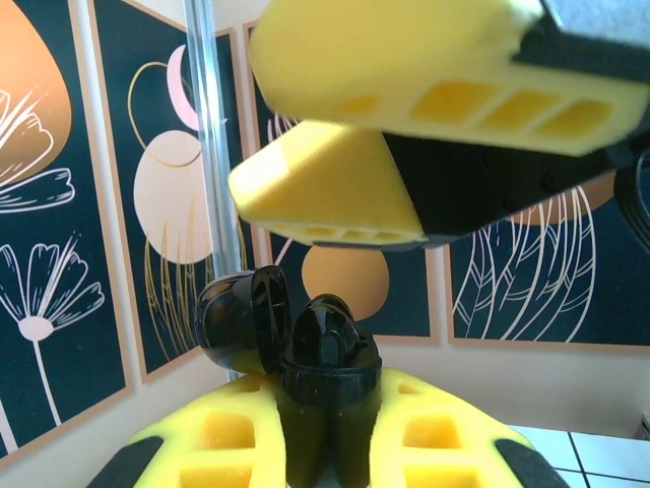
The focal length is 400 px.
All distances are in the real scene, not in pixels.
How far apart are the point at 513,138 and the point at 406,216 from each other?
0.064 meters

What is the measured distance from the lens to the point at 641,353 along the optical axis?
61.2 cm

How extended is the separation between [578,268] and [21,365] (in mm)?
791

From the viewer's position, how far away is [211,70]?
2.622 feet

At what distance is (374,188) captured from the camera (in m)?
0.130

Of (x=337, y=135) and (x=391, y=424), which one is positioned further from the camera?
(x=337, y=135)

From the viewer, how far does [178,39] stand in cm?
76.7

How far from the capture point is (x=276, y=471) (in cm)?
5.4

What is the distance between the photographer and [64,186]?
0.544 metres

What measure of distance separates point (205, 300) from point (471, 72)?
0.209 ft

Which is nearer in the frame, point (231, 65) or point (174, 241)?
point (174, 241)

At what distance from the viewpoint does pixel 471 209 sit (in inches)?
5.52

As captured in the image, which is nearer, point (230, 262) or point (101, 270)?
point (101, 270)

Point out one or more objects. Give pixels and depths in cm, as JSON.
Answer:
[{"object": "metal corner post", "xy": [208, 153], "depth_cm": 81.7}, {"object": "glossy black earbud", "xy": [330, 330], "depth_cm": 7.7}, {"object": "black charging case", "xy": [327, 407], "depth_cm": 7.0}]

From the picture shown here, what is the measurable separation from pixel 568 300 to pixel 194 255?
0.664 metres

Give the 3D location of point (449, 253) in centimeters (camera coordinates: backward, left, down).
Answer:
(-70.0, -22.0, 1.3)

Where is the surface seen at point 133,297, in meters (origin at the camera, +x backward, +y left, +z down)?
(-0.644, 0.305, 0.082)

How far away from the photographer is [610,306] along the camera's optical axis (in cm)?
62.0
